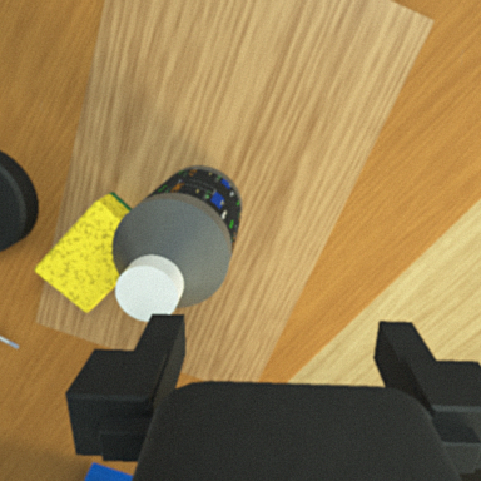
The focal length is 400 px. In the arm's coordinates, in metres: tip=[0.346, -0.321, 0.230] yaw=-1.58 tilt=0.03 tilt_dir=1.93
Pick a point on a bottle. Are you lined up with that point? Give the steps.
Bottle: pixel (177, 242)
Going straight down, the gripper lands at: (277, 203)
Offset right in the image ≈ -0.054 m
Offset up in the image ≈ 0.013 m, ignoring height (the point only appears below the landing spot because of the viewpoint)
Image right, in the arm's axes = (cos(yaw), sin(yaw)) = (cos(-1.58), sin(-1.58)) = (-0.009, -1.000)
Image up, in the arm's axes = (-sin(yaw), cos(yaw)) = (1.000, -0.009)
Move = offset right × image right + offset up × image up = -0.054 × (-0.009, -1.000) + 0.013 × (1.000, -0.009) = (0.013, 0.054) m
New position = tip + move = (0.346, -0.321) + (0.013, 0.054) = (0.359, -0.267) m
Length of the move = √(0.013² + 0.054²) = 0.056 m
Lined up (within 0.02 m)? 0.056 ≥ 0.02, so no
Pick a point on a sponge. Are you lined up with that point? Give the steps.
Sponge: pixel (87, 254)
Going straight down, the gripper lands at: (277, 203)
Offset right in the image ≈ -0.150 m
Offset up in the image ≈ -0.038 m
Image right, in the arm's axes = (cos(yaw), sin(yaw)) = (cos(-1.58), sin(-1.58)) = (-0.009, -1.000)
Image up, in the arm's axes = (-sin(yaw), cos(yaw)) = (1.000, -0.009)
Move = offset right × image right + offset up × image up = -0.150 × (-0.009, -1.000) + (-0.038) × (1.000, -0.009) = (-0.037, 0.150) m
New position = tip + move = (0.346, -0.321) + (-0.037, 0.150) = (0.309, -0.171) m
Length of the move = √((-0.037)² + 0.150²) = 0.154 m
Lined up (within 0.02 m)? 0.154 ≥ 0.02, so no
